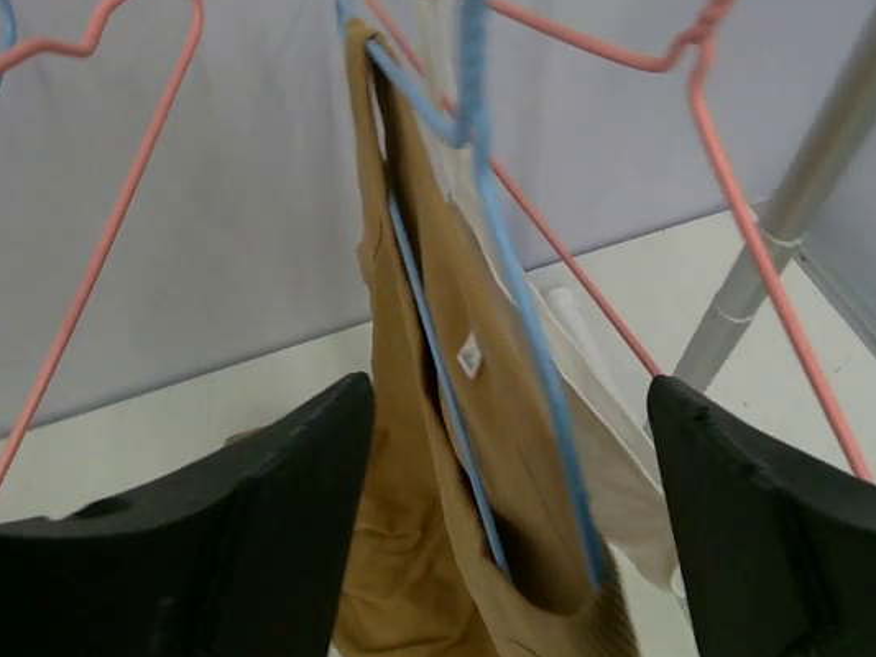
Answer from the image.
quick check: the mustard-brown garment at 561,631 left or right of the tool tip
Right.
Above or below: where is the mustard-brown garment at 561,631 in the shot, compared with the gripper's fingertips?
Below.
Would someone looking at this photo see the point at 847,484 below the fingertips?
Yes.
